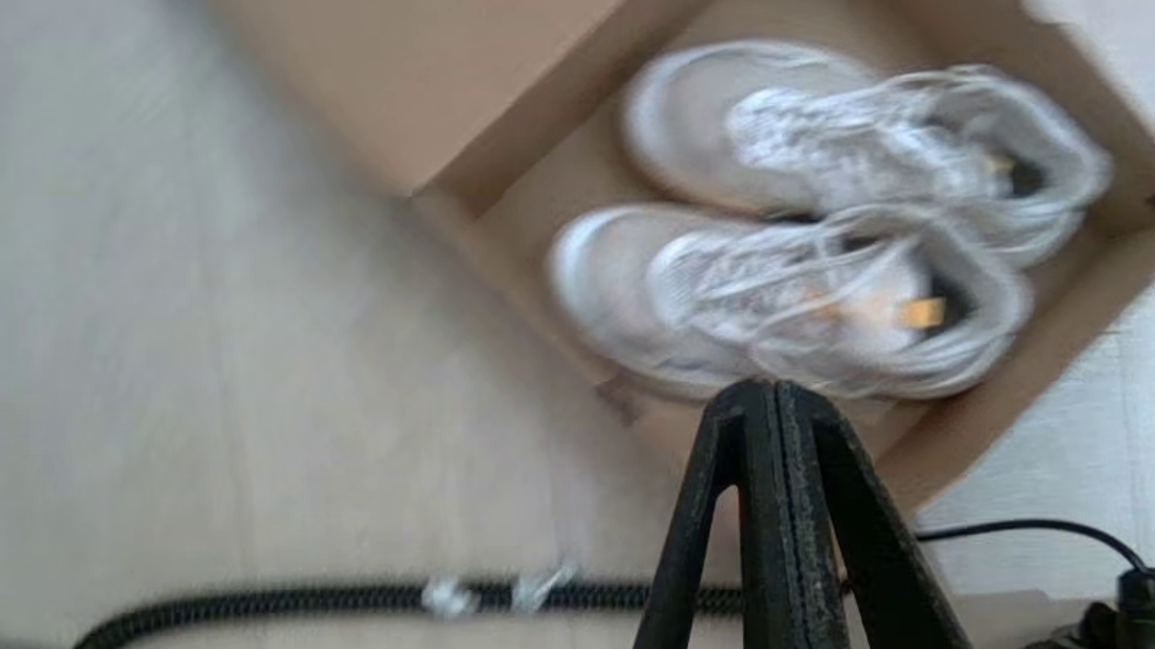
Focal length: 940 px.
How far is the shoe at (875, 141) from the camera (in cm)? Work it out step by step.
True span ~ 30.0 cm
Edges: (628, 94), (1105, 186)
Span in the image = sqrt((1105 - 628)**2 + (186 - 94)**2) = 486 px
Depth = focal length * true span / span in the image = 940 * 30.0 / 486 = 58.0 cm
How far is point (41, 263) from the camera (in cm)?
59.5
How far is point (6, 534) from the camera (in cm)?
60.3
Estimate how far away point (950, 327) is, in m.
0.568
